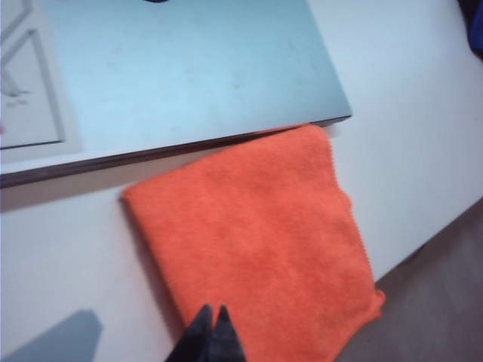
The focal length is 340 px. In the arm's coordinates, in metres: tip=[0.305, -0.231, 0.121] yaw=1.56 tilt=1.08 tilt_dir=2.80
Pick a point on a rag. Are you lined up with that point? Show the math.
Rag: pixel (256, 241)
Spot straight below the gripper: (122, 334)
Gap right in the picture: about 0.069 m
Gap up in the picture: about 0.056 m
Picture right, in the arm's axes = (cos(yaw), sin(yaw)) = (cos(1.56), sin(1.56)) = (0.011, 1.000)
Picture up, in the arm's axes = (-sin(yaw), cos(yaw)) = (-1.000, 0.011)
Move = gap right * picture right + gap up * picture up = 0.069 * (0.011, 1.000) + 0.056 * (-1.000, 0.011) = (-0.055, 0.070) m
Target = tip + move = (0.305, -0.231) + (-0.055, 0.070) = (0.250, -0.161) m
Distance to move = sqrt((-0.055)^2 + 0.070^2) = 0.089 m
Lined up (within 0.02 m)? 0.089 >= 0.02, so no
